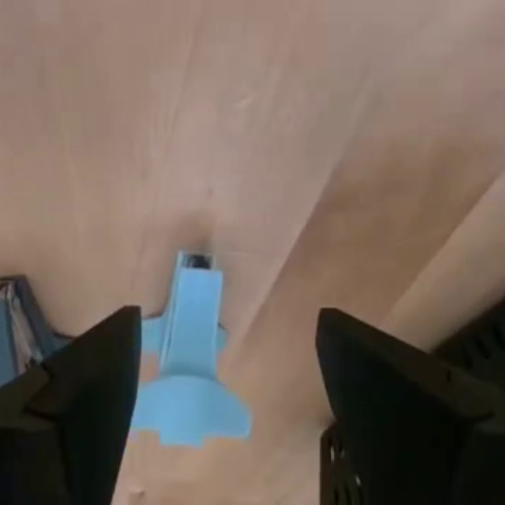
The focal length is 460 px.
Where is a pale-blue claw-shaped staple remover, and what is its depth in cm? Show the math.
Position in the image: (188, 407)
Edges: (191, 253), (191, 445)
Apparent span = 445 - 253 = 192 px
Real span ~ 5.8 cm
Distance = focal length * real span / apparent span = 460 * 5.8 / 192 = 13.9 cm
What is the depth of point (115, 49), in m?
0.101
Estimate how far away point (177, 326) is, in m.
0.138
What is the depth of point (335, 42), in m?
0.102
